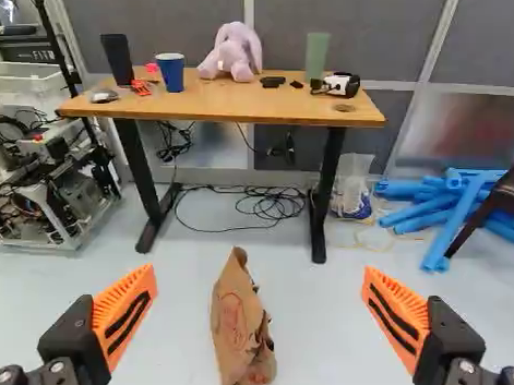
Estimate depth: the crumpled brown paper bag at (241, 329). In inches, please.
31.8 inches.

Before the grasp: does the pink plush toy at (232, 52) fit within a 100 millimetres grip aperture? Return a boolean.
false

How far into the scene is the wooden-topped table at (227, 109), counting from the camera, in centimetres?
Depth: 87.1 centimetres.

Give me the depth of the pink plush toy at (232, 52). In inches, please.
42.2 inches or so.

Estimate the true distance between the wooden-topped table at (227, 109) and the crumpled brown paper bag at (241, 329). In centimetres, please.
approx 71.2 centimetres

